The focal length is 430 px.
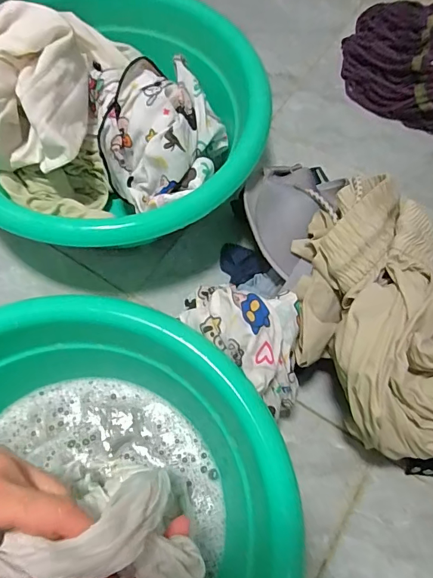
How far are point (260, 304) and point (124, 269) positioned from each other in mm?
206

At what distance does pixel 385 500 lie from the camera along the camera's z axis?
39.9 cm

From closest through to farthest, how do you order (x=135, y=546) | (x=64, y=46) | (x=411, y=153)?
1. (x=135, y=546)
2. (x=64, y=46)
3. (x=411, y=153)

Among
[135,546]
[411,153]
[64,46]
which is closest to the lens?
[135,546]

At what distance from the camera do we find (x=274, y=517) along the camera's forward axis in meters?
0.315

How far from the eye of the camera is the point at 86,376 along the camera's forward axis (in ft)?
1.327

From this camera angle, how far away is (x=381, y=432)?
333 millimetres

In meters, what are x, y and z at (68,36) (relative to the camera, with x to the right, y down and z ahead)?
(-0.140, -0.238, 0.417)

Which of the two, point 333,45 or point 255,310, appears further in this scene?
point 333,45

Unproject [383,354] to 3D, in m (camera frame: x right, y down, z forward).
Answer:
(0.125, 0.049, 0.320)

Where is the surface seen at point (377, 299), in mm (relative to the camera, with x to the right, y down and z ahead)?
(129, 9, 344)

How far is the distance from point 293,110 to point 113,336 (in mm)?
428

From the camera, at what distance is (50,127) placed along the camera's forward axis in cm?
41.1

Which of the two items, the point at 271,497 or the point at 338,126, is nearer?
the point at 271,497

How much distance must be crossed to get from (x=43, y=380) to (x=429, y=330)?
33.5cm

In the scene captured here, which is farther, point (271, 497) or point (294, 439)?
point (294, 439)

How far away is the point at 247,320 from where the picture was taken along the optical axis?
1.083 feet

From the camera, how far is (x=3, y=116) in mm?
416

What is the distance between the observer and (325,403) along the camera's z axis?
43.7cm

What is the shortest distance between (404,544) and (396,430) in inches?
5.56

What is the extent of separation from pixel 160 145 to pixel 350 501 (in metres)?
0.387

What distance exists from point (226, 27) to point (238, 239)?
236 millimetres

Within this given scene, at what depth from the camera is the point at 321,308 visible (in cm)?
37.4
